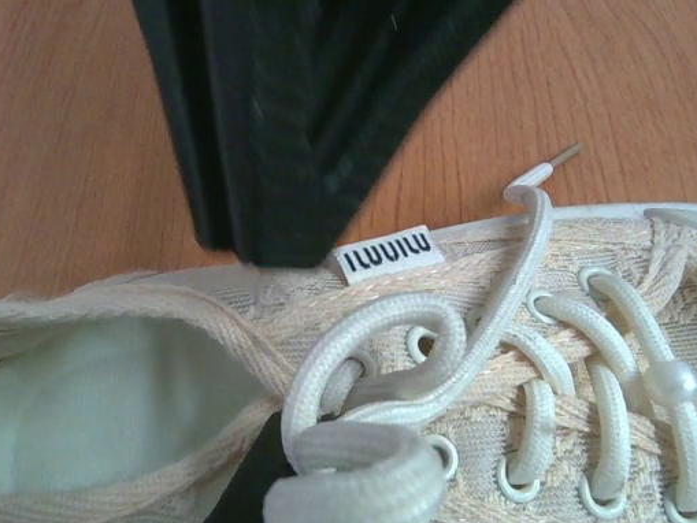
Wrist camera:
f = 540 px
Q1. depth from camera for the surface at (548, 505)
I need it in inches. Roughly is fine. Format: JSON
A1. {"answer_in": 4}

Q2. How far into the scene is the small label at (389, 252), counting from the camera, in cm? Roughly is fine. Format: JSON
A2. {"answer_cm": 11}

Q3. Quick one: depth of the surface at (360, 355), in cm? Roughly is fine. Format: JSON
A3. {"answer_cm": 9}

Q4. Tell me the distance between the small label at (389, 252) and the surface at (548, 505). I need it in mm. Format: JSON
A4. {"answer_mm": 56}

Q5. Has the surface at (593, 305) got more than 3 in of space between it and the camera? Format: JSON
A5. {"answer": true}

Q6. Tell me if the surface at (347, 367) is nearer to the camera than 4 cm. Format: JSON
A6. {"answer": false}

